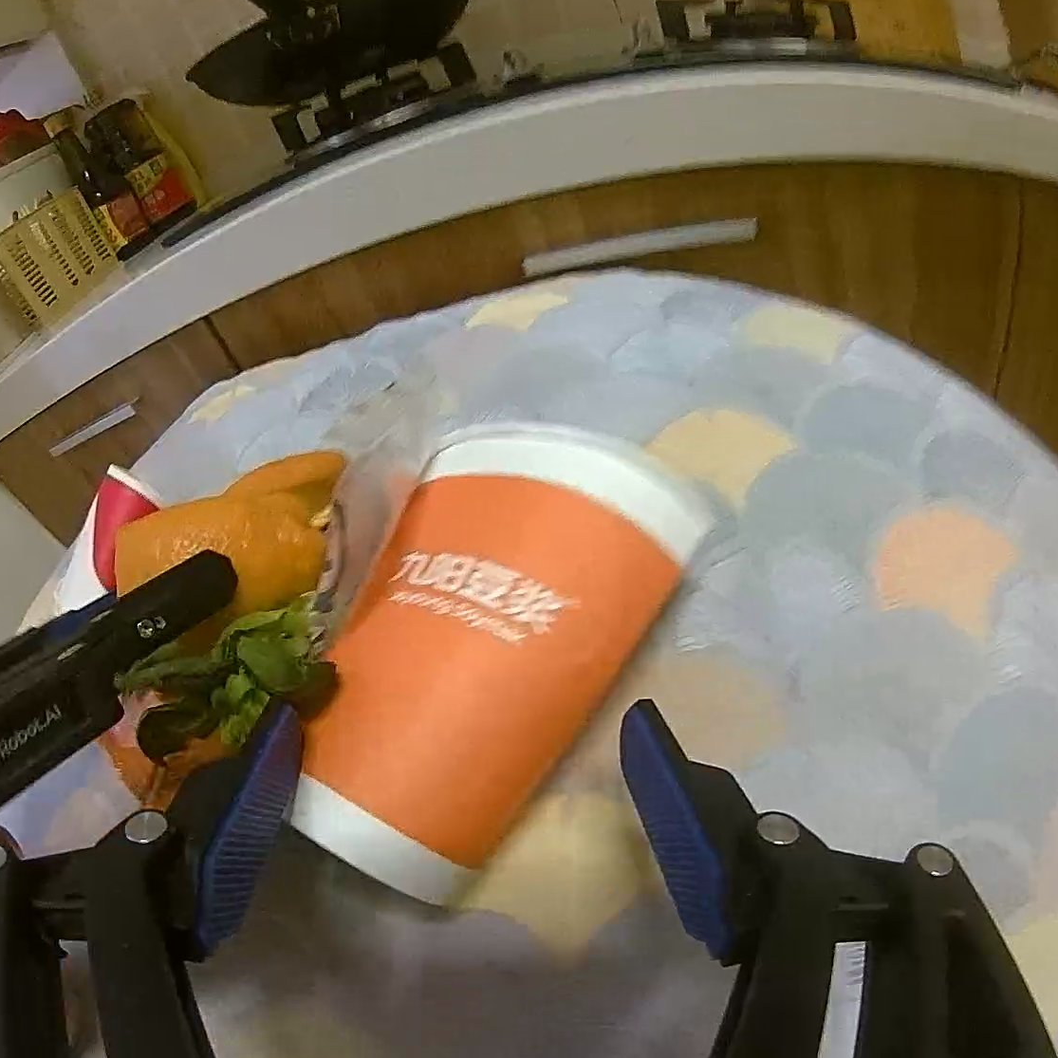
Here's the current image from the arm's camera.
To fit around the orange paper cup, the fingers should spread 6.4 centimeters.
